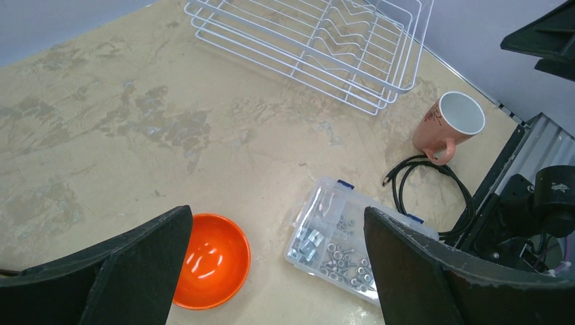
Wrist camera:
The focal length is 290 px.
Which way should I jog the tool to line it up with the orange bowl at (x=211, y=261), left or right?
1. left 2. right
1
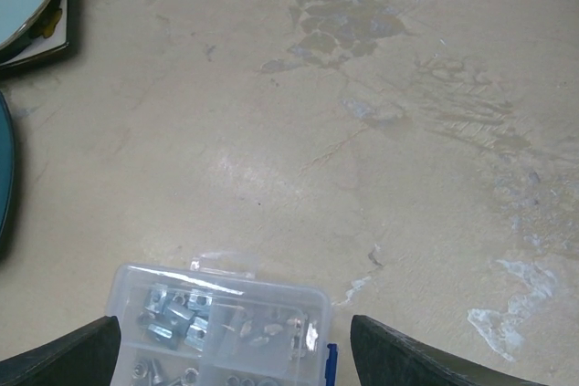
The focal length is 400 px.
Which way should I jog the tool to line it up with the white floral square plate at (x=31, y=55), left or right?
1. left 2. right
1
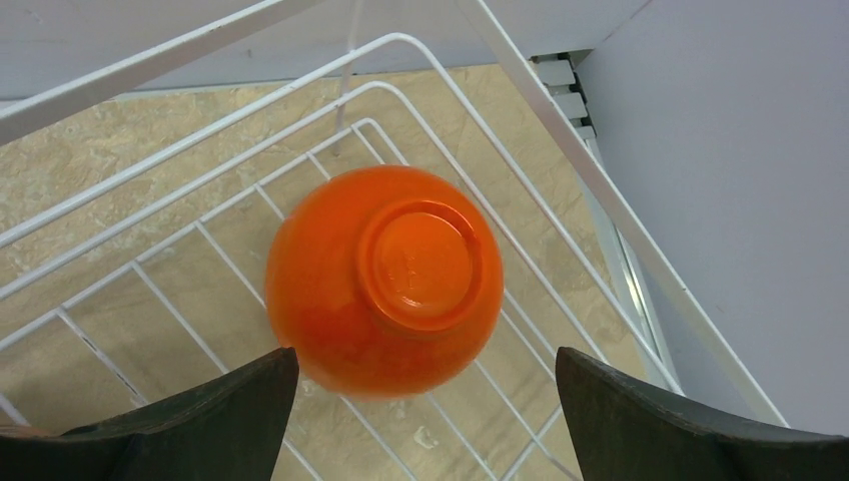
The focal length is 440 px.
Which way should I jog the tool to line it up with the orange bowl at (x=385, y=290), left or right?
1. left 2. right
1
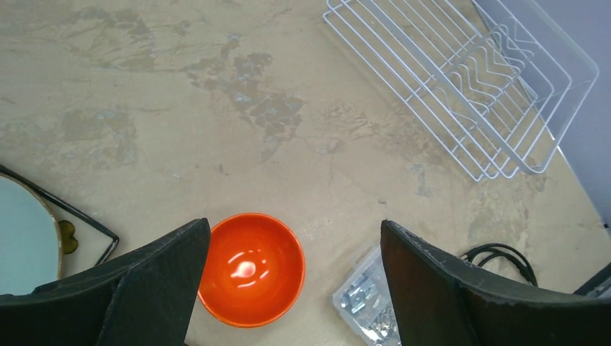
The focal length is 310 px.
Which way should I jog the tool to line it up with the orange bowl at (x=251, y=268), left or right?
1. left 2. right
1
